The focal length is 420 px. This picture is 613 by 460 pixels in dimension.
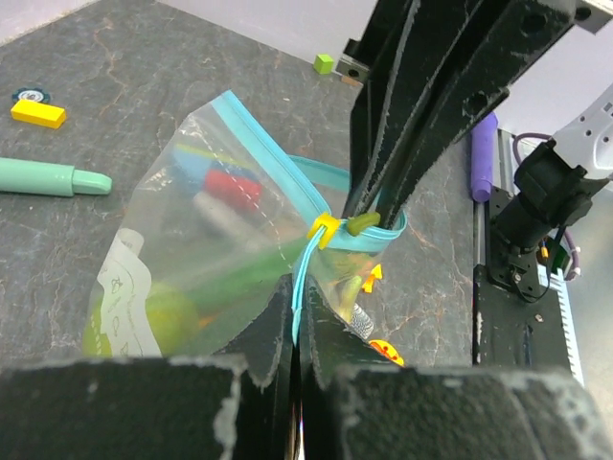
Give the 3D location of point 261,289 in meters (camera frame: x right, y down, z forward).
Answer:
(-0.021, 0.028, 0.193)

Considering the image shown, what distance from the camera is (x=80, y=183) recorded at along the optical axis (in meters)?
0.42

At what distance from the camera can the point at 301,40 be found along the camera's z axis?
775 mm

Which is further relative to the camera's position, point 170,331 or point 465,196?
point 465,196

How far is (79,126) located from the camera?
0.50 m

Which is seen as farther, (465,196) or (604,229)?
(604,229)

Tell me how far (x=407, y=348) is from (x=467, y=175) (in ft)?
1.16

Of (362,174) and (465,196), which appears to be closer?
(362,174)

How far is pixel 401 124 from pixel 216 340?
0.14 m

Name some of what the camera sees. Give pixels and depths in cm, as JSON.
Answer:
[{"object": "teal zipper", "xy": [305, 264], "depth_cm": 15.1}]

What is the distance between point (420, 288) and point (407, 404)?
475 mm

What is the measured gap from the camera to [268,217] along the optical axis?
190 millimetres

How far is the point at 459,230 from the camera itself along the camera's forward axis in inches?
22.56

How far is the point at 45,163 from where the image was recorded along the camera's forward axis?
41.4cm

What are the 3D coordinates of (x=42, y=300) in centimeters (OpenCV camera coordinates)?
(-23.1, 6.1, 35.7)

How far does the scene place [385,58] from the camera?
18.8 centimetres

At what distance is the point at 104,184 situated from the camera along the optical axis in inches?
16.99

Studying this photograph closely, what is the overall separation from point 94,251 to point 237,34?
1.735 ft
